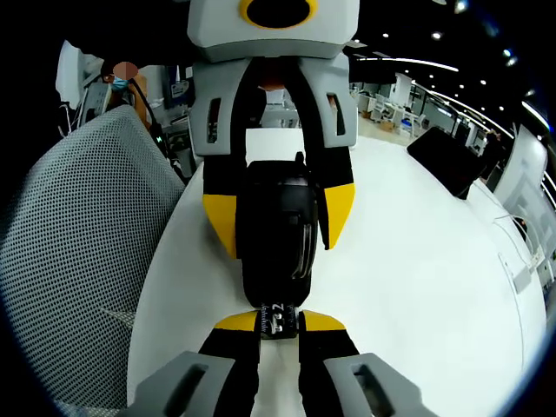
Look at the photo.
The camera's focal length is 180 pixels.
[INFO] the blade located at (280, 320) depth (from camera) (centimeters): 11
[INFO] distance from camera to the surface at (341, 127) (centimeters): 10
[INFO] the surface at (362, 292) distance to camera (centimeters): 14
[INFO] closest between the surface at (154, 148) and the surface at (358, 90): surface at (154, 148)
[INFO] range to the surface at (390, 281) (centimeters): 15
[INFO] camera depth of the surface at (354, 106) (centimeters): 9
